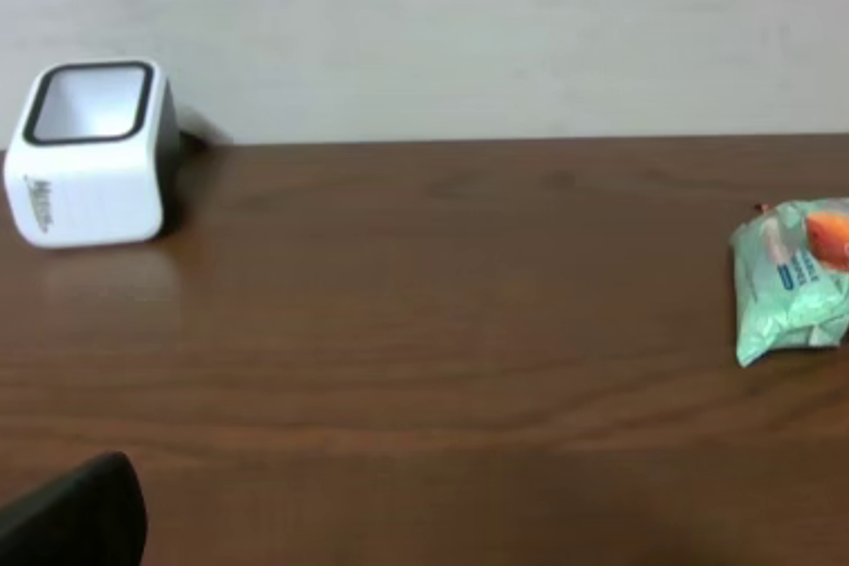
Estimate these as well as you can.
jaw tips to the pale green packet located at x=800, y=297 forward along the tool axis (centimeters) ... 26
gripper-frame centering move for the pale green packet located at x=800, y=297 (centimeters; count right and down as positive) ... 15, 10
